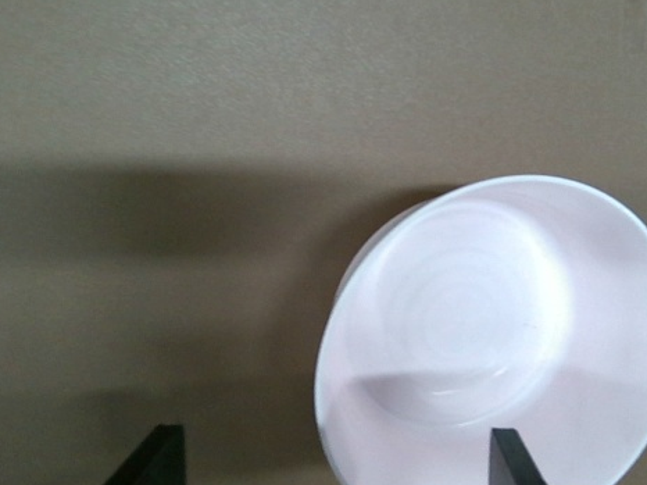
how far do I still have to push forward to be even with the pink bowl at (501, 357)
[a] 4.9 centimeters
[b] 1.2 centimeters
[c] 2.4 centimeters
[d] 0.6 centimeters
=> [a] 4.9 centimeters
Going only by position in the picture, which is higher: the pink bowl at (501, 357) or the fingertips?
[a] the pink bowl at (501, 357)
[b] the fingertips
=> [a] the pink bowl at (501, 357)
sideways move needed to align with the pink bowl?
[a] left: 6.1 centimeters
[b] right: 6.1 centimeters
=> [b] right: 6.1 centimeters
